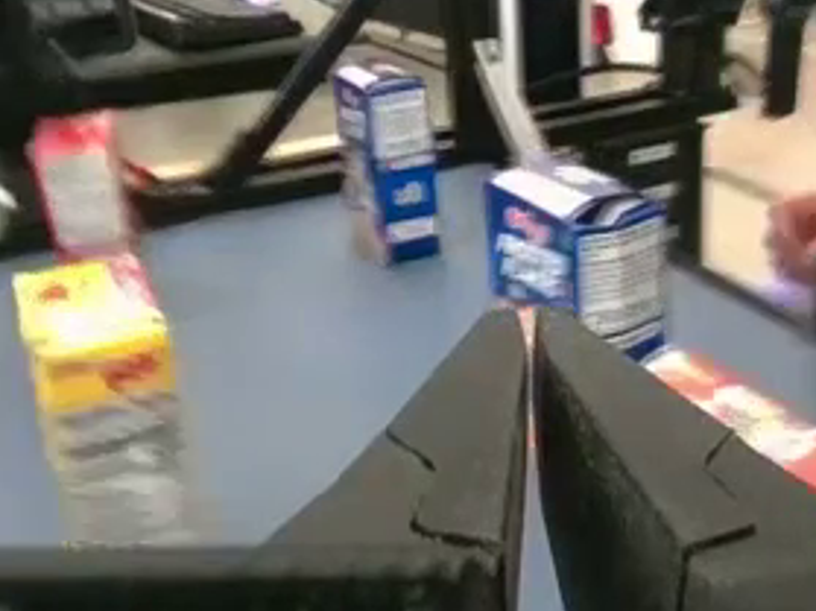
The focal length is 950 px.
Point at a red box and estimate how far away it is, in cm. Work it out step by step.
Pixel: (77, 162)
Edge pixels: (42, 193), (128, 178)
Size in the image = √((128 - 42)² + (193 - 178)²) = 87 px
Physical size ≈ 4.7 cm
Depth = focal length × physical size / size in the image = 950 × 4.7 / 87 = 51.3 cm
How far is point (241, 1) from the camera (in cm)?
130.8
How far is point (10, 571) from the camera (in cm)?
3.5
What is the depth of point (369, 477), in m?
0.067
